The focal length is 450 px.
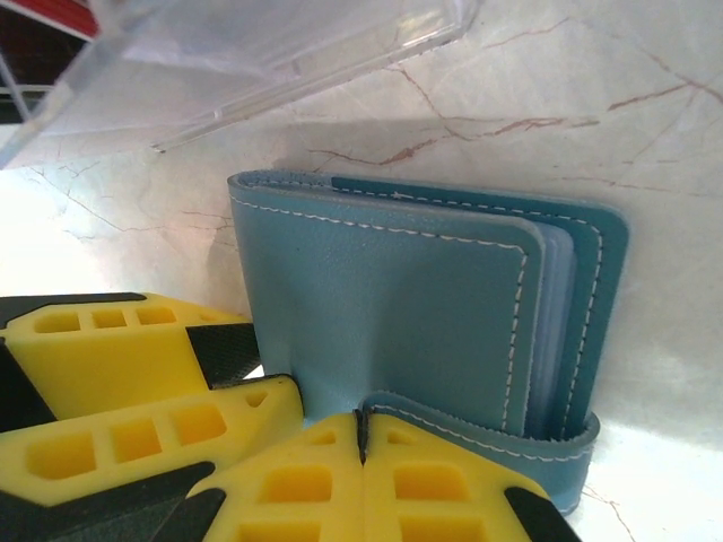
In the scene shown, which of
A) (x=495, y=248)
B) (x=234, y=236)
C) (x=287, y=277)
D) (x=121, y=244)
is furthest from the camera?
(x=121, y=244)

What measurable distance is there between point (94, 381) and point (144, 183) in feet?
0.20

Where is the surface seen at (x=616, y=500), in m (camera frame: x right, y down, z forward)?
(0.058, 0.051, 0.097)

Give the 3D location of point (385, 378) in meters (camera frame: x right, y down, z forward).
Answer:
(0.006, 0.022, 0.093)

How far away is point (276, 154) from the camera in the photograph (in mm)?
105

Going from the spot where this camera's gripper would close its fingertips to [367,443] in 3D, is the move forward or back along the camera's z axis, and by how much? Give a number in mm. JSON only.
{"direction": "back", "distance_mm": 17}

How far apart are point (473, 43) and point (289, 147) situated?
4.6 centimetres

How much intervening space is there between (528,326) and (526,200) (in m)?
0.02

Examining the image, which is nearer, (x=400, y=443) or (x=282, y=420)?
(x=400, y=443)

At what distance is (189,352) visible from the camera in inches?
4.90

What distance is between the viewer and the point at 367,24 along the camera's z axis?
82 mm

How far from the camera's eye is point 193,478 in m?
0.08

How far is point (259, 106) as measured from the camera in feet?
0.34

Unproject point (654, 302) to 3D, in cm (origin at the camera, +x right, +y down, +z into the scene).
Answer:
(5.2, 0.5, 7.6)

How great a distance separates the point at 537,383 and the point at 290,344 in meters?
0.06

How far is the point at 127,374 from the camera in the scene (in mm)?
117

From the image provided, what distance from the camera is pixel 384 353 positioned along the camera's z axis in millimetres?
91

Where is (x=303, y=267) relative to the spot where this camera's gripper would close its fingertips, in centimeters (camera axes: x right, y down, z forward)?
(-1.3, -3.6, 0.2)

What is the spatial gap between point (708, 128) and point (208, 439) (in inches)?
3.90

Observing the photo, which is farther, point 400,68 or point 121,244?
point 121,244

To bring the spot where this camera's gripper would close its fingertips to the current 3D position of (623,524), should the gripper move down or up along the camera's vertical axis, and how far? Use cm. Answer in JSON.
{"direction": "down", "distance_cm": 2.2}

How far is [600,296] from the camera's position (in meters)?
0.08

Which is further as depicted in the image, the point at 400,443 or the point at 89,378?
the point at 89,378

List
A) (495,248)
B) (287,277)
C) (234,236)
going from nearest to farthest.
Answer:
(495,248) → (287,277) → (234,236)

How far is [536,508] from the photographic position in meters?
0.06

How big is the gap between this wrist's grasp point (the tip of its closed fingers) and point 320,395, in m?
0.02

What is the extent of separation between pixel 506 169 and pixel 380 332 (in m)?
0.04
